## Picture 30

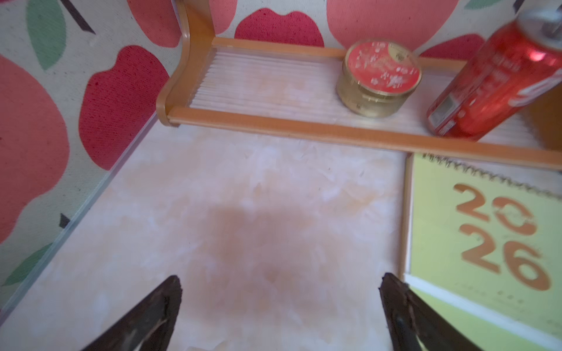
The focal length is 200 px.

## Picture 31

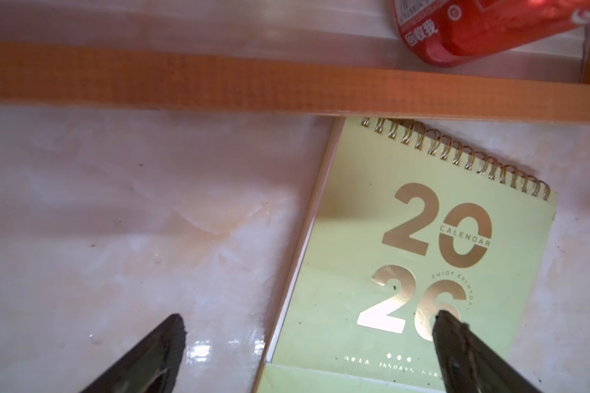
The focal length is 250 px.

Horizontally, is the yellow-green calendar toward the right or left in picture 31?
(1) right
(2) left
(1)
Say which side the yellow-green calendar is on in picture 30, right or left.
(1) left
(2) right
(2)
